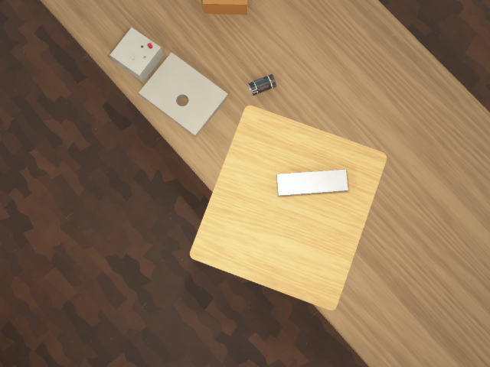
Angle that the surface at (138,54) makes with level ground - 1°
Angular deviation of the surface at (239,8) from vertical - 1°
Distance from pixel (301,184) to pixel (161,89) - 0.33 m
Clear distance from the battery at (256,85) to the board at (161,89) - 0.04 m
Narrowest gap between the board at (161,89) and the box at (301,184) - 0.17 m
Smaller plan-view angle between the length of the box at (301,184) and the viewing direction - 88°
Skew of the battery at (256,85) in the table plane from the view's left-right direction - 22°
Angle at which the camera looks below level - 82°
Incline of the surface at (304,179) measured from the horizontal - 0°
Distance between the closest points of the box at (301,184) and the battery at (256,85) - 0.16 m
